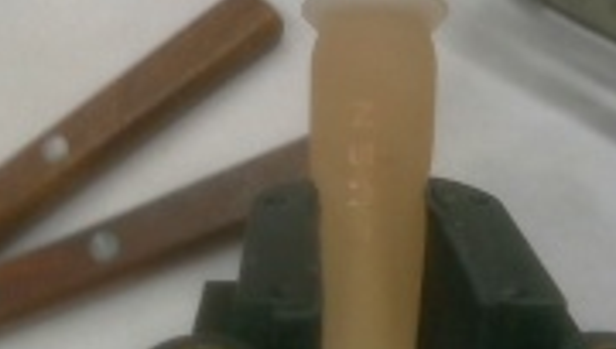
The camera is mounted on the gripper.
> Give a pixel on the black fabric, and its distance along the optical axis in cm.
No black fabric in view, so I can't say.
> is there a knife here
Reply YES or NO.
YES
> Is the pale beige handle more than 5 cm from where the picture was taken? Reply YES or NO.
YES
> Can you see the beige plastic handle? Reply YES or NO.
YES
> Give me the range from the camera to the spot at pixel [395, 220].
8.3 cm
